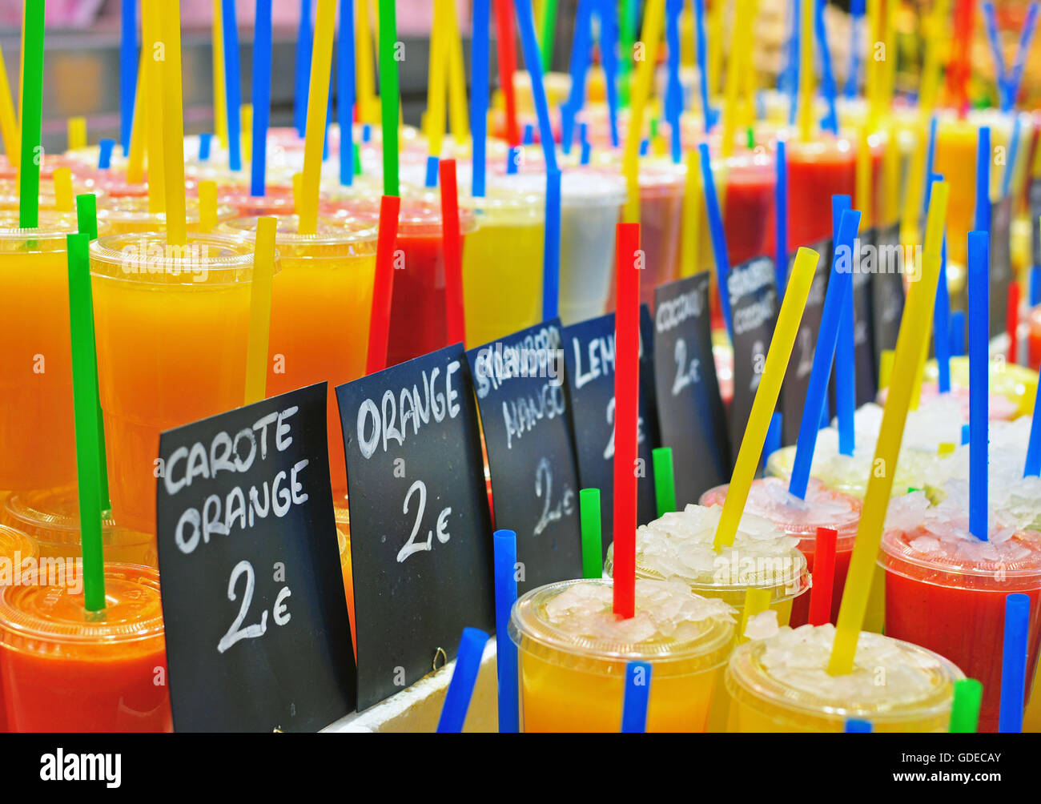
Between the green straw at (x=86, y=422) and the red juice cup at (x=805, y=527), the more distant from the lens is the red juice cup.
The camera sees the plastic cup at (x=166, y=348) at a depth of 0.897 m.
A straight line from the red straw at (x=625, y=413) to the plastic cup at (x=166, y=348) would be 0.228 m long.
The distance between the camera and the surface at (x=271, y=684) comes out to 0.860 m.
The distance from the camera to the blue straw at (x=978, y=377) is 0.941 m.
Measured from the camera, the drinking straw at (x=886, y=448) is 0.789 m away.
Between the surface at (x=273, y=617) and the surface at (x=547, y=392), the one more in the foreground is the surface at (x=273, y=617).
